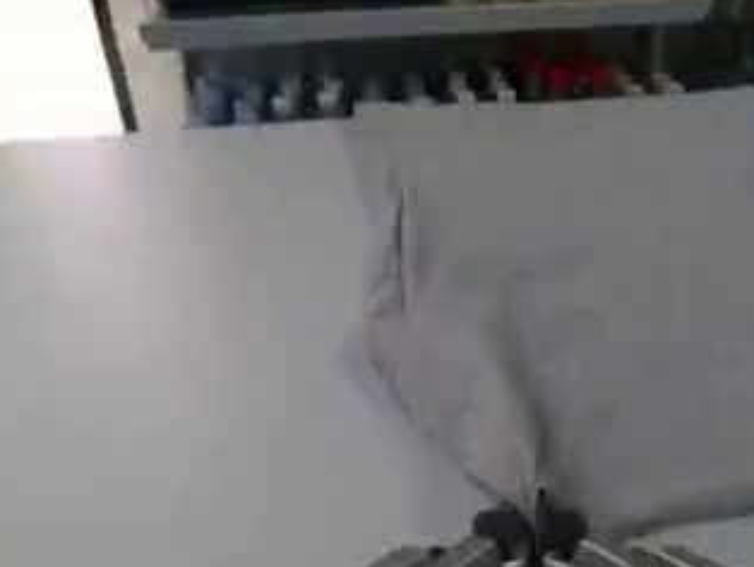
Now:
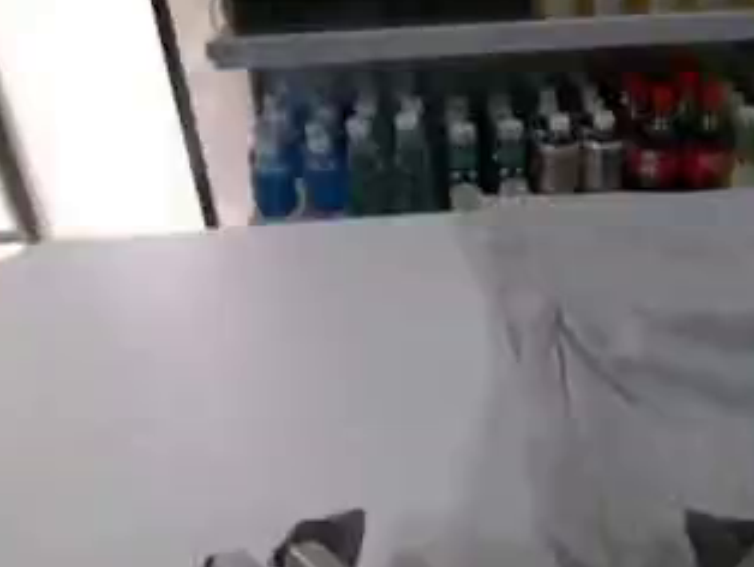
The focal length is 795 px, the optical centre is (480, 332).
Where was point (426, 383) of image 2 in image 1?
[299, 211]
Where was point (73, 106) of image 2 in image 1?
[9, 97]
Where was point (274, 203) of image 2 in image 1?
hidden
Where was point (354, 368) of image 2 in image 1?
[247, 205]
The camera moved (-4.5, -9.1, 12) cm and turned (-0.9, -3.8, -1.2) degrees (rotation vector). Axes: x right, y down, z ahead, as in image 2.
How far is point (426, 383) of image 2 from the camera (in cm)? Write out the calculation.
Match in image 1: (299, 211)
Lens distortion: small
Without the rotation = (299, 211) rotated by (0.9, 3.8, 1.2) degrees = (356, 197)
Shift in y = 197 - 383 = -186 px
Pixels from centre = 197 - 332 = -135 px
Depth = (focal length * move down - pixels from centre * move ahead) / shift = (795 * (-9.1) - (-135) * 12) / (-186) = (-7234.5 - (-1620)) / (-186) = -5614.5 / (-186) = 30.2 cm
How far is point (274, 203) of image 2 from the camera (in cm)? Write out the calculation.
Match in image 1: hidden, so can't triangulate
Estimated depth: about 119.0 cm
